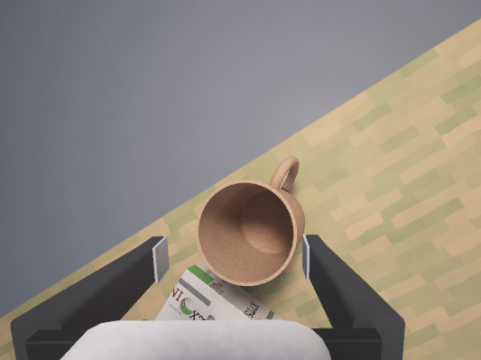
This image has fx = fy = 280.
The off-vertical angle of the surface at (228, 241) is 1 degree.
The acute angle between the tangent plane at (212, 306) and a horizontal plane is 0 degrees.
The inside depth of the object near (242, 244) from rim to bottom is 5 inches.
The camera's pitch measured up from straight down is 18 degrees.
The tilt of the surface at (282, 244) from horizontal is 1 degree.
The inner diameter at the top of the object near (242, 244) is 3 inches.
